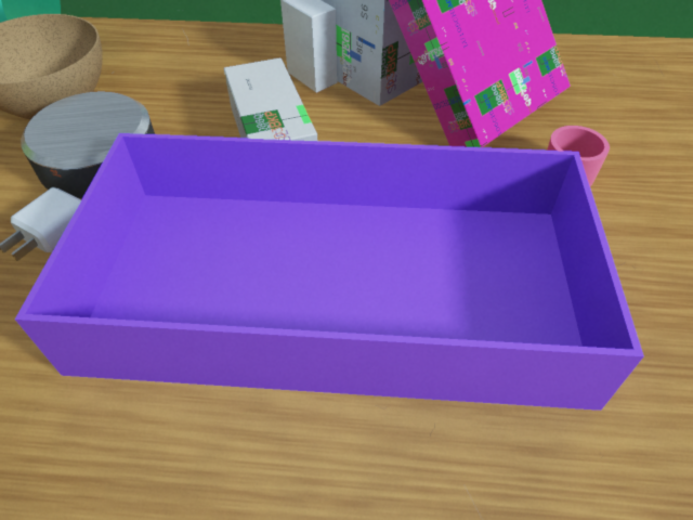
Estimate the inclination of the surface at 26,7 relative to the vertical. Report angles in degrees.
0 degrees

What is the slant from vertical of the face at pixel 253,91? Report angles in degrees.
90 degrees

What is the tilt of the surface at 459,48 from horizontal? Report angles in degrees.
51 degrees

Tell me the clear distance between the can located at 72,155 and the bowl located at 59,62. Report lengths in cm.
1.3 centimeters

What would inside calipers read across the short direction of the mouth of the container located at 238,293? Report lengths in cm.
13.2 centimeters

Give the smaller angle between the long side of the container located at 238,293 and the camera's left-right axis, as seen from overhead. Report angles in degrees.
4 degrees

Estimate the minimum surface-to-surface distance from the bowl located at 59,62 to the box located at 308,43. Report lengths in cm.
14.5 centimeters

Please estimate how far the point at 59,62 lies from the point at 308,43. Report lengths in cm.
22.2 centimeters

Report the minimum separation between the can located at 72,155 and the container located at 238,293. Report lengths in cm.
1.0 centimeters

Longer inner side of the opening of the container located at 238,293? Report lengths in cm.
27.3 centimeters

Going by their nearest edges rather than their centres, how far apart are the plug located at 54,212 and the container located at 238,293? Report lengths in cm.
2.4 centimeters

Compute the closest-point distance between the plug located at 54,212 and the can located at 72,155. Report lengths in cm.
0.5 centimeters

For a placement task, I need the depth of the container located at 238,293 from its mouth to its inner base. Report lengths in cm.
4.9 centimeters

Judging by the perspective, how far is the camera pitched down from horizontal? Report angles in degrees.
50 degrees

